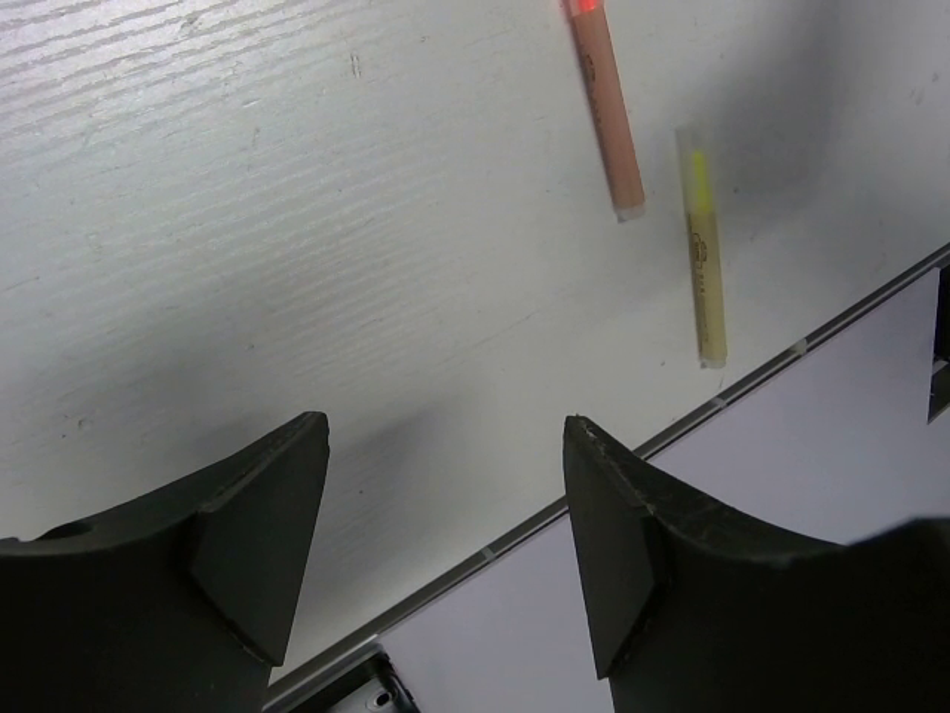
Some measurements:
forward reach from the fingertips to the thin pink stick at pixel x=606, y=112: 13.7 cm
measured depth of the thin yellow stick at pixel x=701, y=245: 26.9 cm
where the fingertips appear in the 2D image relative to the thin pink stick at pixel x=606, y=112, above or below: below
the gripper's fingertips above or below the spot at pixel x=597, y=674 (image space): above
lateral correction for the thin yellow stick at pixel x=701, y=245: right
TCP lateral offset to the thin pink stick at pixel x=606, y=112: right: 6.0 cm
